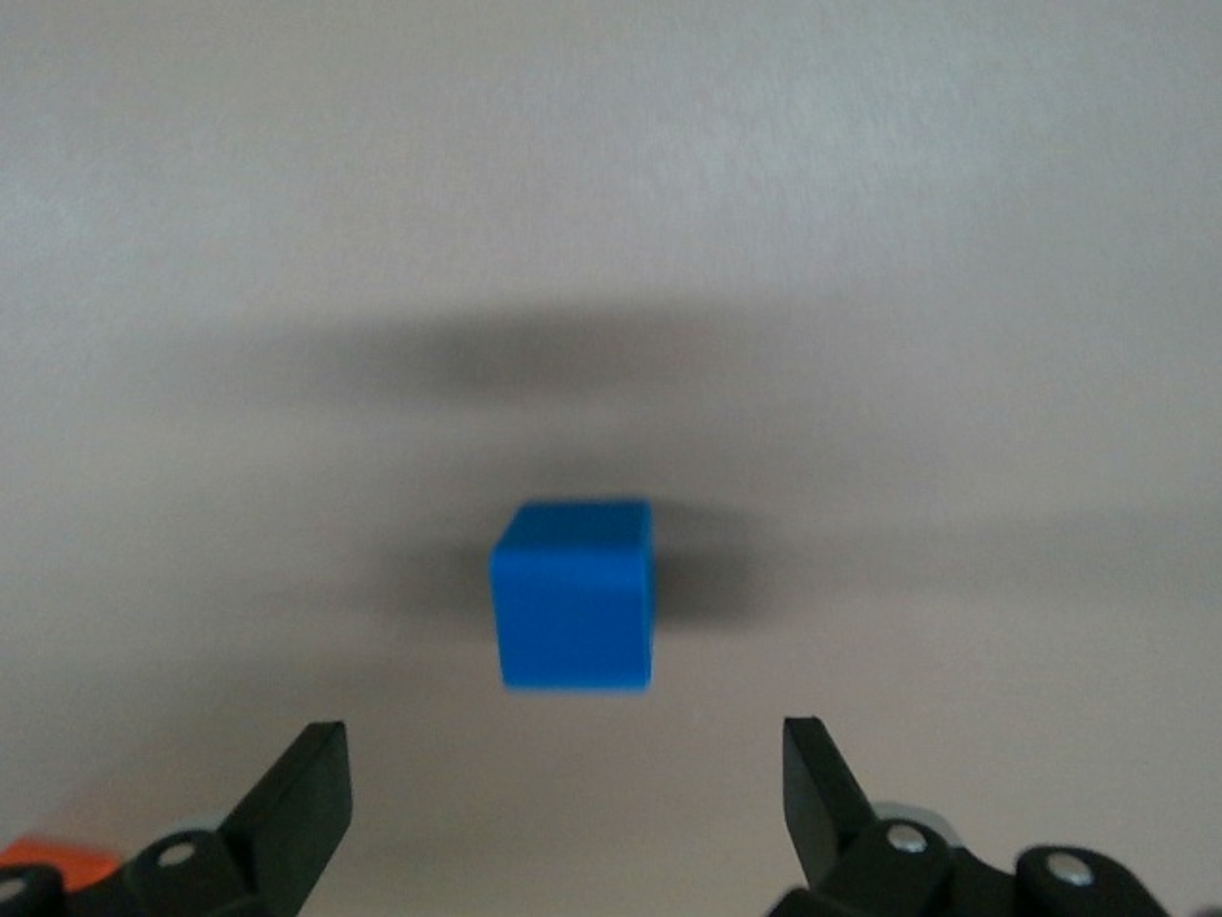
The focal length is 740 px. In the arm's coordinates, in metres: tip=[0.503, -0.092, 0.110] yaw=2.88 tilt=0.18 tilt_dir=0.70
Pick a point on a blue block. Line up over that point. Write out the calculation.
Blue block: at (569, 572)
Going straight down, the gripper lands at: (601, 598)
Gap right in the picture ≈ -0.009 m
Gap up in the picture ≈ 0.008 m
Picture right, in the arm's axes = (cos(yaw), sin(yaw)) = (cos(2.88), sin(2.88)) = (-0.966, 0.259)
Picture up, in the arm's axes = (-sin(yaw), cos(yaw)) = (-0.259, -0.966)
Move = gap right × picture right + gap up × picture up = -0.009 × (-0.966, 0.259) + 0.008 × (-0.259, -0.966) = (0.007, -0.010) m
Target = tip + move = (0.503, -0.092) + (0.007, -0.010) = (0.510, -0.102) m
Length of the move = √(0.007² + (-0.010)²) = 0.012 m
Lined up before moving (within 0.02 m)? 0.012 < 0.02, so yes
